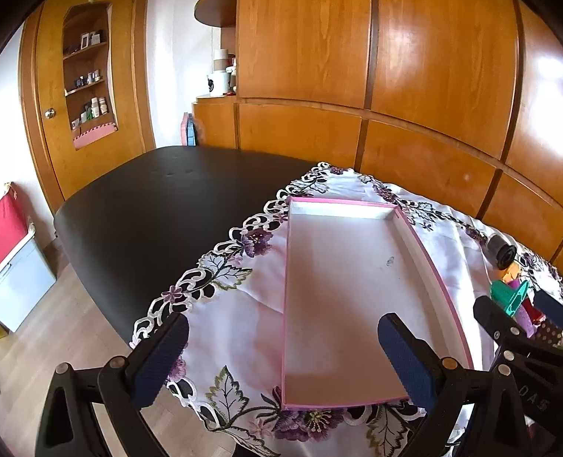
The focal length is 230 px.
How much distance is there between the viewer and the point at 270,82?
54.7 centimetres

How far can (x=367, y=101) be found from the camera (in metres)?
0.469

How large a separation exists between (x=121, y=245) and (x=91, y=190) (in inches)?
16.01

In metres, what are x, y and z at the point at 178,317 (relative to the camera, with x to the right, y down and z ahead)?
(-0.049, 0.041, 0.094)

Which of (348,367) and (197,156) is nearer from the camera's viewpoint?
(348,367)

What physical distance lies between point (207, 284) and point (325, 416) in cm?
19.6

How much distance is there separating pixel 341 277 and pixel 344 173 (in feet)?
1.075

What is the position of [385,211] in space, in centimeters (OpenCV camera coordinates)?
(17.9, -3.1, 36.4)

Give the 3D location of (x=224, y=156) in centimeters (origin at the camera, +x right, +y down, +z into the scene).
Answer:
(-16.7, -21.3, 63.5)

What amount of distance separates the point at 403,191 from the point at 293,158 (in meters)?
0.306

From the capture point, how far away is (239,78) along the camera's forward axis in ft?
1.886

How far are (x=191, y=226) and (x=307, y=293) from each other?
0.224 meters

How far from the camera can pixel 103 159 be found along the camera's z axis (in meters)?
1.267

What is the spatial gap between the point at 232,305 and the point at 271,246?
10.8 centimetres

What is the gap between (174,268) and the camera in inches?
10.99

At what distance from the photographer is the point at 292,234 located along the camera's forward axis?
13.02 inches

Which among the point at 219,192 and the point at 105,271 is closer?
the point at 105,271

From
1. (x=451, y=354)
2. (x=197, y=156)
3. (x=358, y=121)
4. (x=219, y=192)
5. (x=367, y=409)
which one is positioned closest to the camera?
(x=367, y=409)

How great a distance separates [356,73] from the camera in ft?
1.446

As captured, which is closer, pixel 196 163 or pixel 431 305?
pixel 431 305

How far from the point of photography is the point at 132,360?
0.060 meters

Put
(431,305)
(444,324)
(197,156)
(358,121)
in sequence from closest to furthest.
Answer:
(444,324), (431,305), (358,121), (197,156)

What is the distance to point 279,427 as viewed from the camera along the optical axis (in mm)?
136
